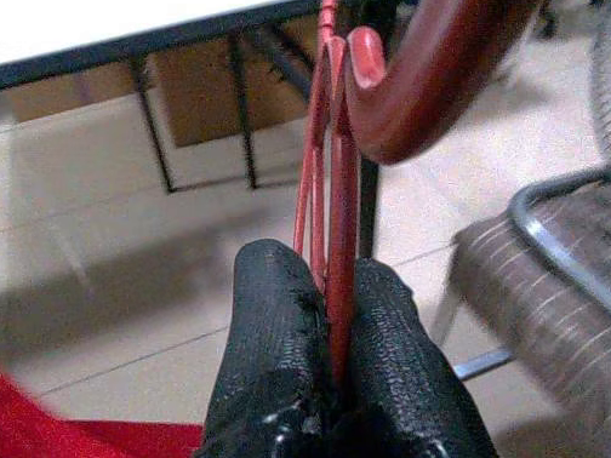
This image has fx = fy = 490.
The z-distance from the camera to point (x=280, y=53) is 83cm.
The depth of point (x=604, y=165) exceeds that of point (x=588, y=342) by 18cm.
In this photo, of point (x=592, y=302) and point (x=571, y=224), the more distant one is point (x=571, y=224).
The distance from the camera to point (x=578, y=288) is 54cm.
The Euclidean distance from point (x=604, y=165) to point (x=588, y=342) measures 30cm.
